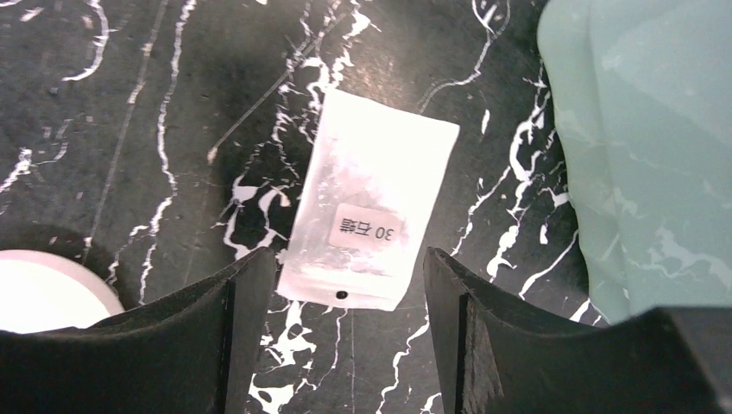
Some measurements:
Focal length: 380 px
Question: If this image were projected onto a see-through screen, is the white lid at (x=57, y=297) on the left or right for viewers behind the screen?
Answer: Right

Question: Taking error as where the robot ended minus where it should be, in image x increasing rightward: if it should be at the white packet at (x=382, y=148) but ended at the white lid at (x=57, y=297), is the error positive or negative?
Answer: Negative

